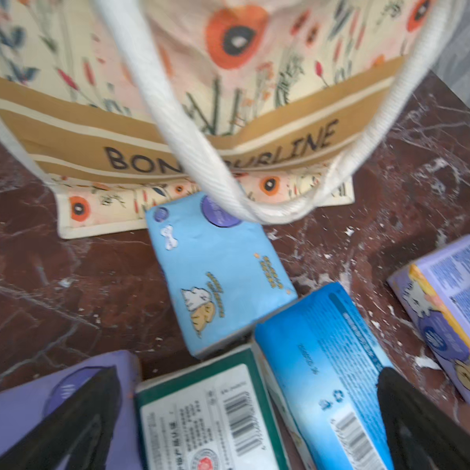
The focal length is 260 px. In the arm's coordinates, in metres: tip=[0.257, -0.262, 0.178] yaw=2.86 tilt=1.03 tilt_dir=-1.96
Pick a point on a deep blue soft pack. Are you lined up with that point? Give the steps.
Deep blue soft pack: pixel (319, 367)
Going straight down, the gripper lands at: (221, 394)
Gap right in the picture ≈ 0.070 m
Gap up in the picture ≈ 0.016 m
Picture right, in the arm's axes = (cos(yaw), sin(yaw)) = (cos(2.86), sin(2.86)) = (-0.961, 0.278)
Picture up, in the arm's axes = (-sin(yaw), cos(yaw)) = (-0.278, -0.961)
Move = gap right · picture right + gap up · picture up = 0.070 · (-0.961, 0.278) + 0.016 · (-0.278, -0.961) = (-0.072, 0.004) m
New position = tip + move = (0.257, -0.262) + (-0.072, 0.004) = (0.185, -0.258) m
Length of the move = √((-0.072)² + 0.004²) = 0.072 m
Lined up (within 0.02 m)? 0.072 ≥ 0.02, so no
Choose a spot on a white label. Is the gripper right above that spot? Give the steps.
White label: pixel (213, 420)
Going straight down, the gripper lands at: (221, 394)
Gap right in the picture ≈ -0.004 m
Gap up in the picture ≈ -0.015 m
Picture right, in the arm's axes = (cos(yaw), sin(yaw)) = (cos(2.86), sin(2.86)) = (-0.961, 0.278)
Picture up, in the arm's axes = (-sin(yaw), cos(yaw)) = (-0.278, -0.961)
Move = gap right · picture right + gap up · picture up = -0.004 · (-0.961, 0.278) + (-0.015) · (-0.278, -0.961) = (0.008, 0.013) m
New position = tip + move = (0.257, -0.262) + (0.008, 0.013) = (0.265, -0.249) m
Length of the move = √(0.008² + 0.013²) = 0.015 m
Lined up (within 0.02 m)? 0.015 < 0.02, so yes
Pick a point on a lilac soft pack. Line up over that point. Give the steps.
Lilac soft pack: pixel (31, 402)
Going straight down, the gripper lands at: (221, 394)
Gap right in the picture ≈ -0.121 m
Gap up in the picture ≈ -0.005 m
Picture right, in the arm's axes = (cos(yaw), sin(yaw)) = (cos(2.86), sin(2.86)) = (-0.961, 0.278)
Picture up, in the arm's axes = (-sin(yaw), cos(yaw)) = (-0.278, -0.961)
Move = gap right · picture right + gap up · picture up = -0.121 · (-0.961, 0.278) + (-0.005) · (-0.278, -0.961) = (0.118, -0.029) m
New position = tip + move = (0.257, -0.262) + (0.118, -0.029) = (0.375, -0.291) m
Length of the move = √(0.118² + (-0.029)²) = 0.122 m
Lined up before the move (within 0.02 m)? 0.122 ≥ 0.02, so no
